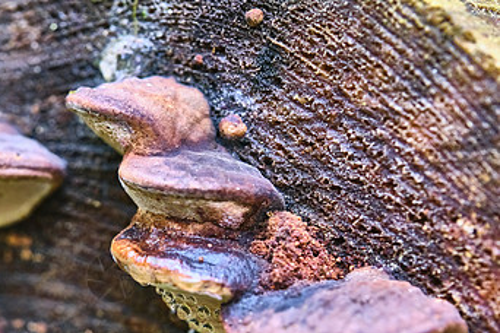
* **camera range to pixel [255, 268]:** 23 cm.
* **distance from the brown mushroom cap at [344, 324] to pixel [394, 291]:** 2 cm.
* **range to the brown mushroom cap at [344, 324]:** 19 cm.
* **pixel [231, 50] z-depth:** 25 cm.
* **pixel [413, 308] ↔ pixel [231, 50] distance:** 11 cm.
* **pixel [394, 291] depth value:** 20 cm.
